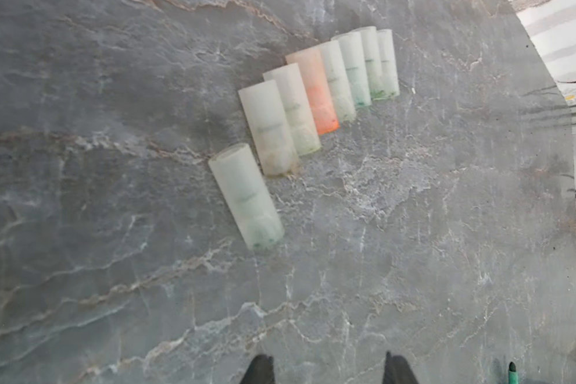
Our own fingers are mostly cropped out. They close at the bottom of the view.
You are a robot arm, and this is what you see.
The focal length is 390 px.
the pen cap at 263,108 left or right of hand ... Left.
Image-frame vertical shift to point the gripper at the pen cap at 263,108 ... Up.
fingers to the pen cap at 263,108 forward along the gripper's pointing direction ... 80 mm.
